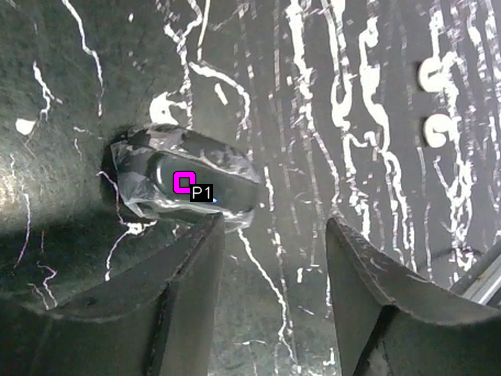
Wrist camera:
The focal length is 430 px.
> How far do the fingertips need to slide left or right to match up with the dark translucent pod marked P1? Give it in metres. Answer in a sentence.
Centering the tool tip on the dark translucent pod marked P1 calls for a sideways translation of 0.036 m to the left.
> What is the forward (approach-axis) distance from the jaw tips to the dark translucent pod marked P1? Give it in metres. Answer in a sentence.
The approach depth from the fingertips to the dark translucent pod marked P1 is about 0.023 m.
